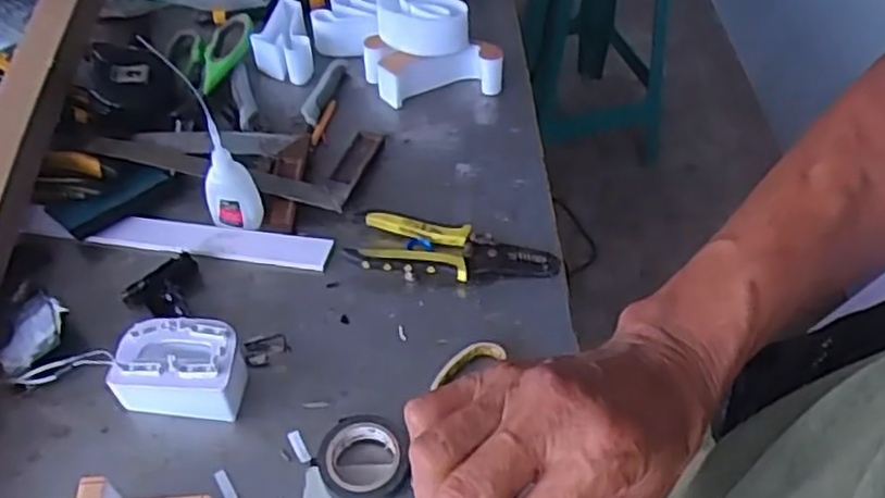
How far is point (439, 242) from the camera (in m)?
0.615
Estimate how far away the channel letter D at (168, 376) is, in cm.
53.8
